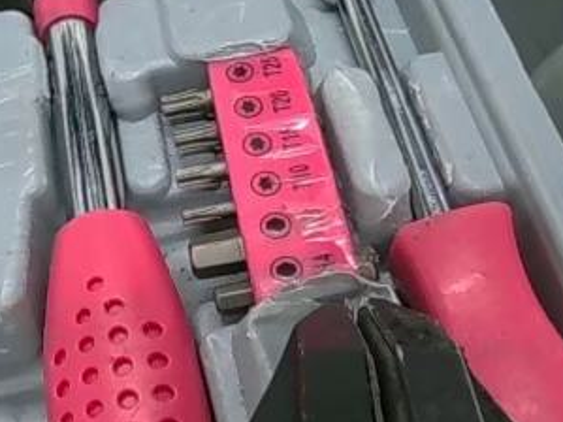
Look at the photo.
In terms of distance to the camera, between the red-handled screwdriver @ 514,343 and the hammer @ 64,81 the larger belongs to the hammer.
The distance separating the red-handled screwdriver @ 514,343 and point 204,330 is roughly 41 millimeters.
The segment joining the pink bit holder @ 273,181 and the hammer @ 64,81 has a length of 40 millimeters.
